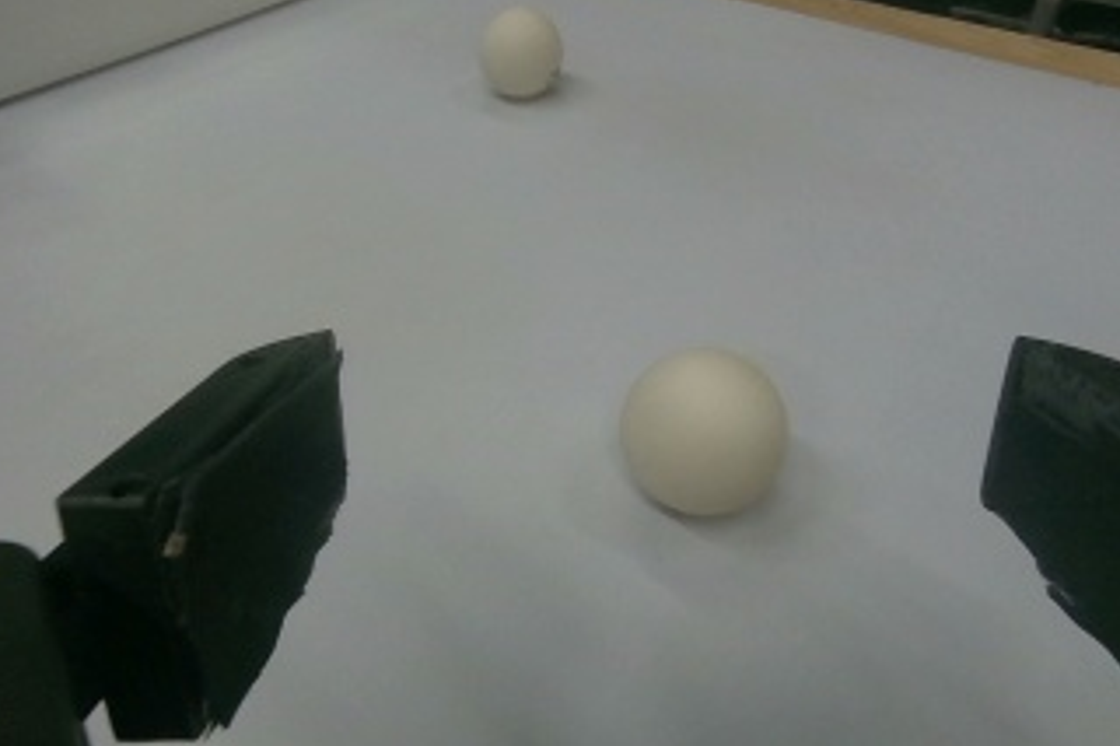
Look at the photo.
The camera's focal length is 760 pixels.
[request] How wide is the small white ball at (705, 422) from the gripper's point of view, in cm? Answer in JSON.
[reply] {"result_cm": 3.8}
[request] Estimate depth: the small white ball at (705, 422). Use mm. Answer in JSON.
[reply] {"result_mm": 167}
